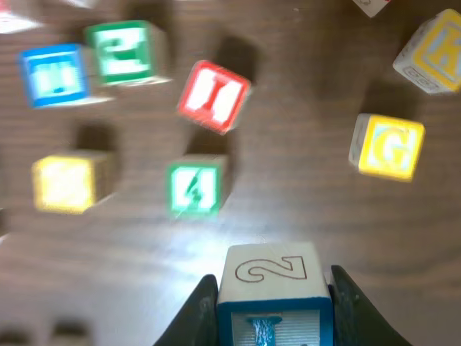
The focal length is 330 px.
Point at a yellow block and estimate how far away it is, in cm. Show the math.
Pixel: (392, 144)
Edge pixels: (385, 176), (397, 119)
Size in the image = √((397 − 385)² + (176 − 119)²) = 58 px
Physical size ≈ 3.1 cm
Depth = focal length × physical size / size in the image = 330 × 3.1 / 58 = 17.6 cm
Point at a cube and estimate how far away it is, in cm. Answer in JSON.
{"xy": [445, 51], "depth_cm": 16.5}
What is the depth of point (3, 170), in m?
0.225
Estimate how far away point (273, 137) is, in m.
0.210
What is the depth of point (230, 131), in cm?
21.1
